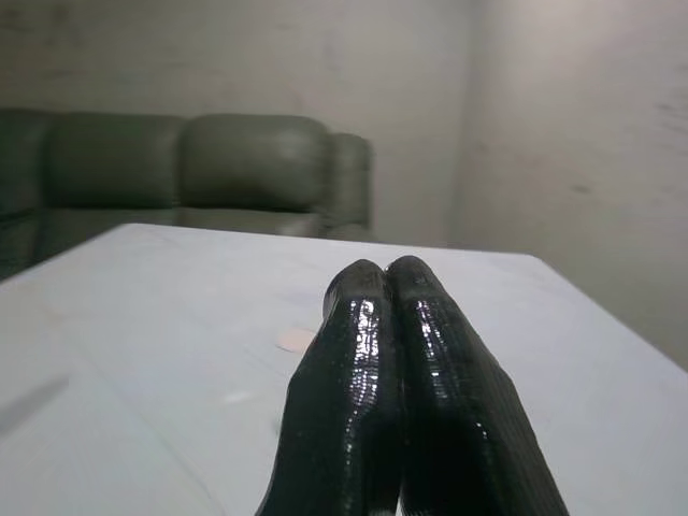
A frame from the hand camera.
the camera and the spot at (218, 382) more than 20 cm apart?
Yes.
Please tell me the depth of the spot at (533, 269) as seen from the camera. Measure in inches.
Around 30 in.
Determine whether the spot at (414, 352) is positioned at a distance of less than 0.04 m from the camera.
No.
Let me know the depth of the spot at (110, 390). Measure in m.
Around 0.36 m.
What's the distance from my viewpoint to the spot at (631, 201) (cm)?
Around 78 cm.
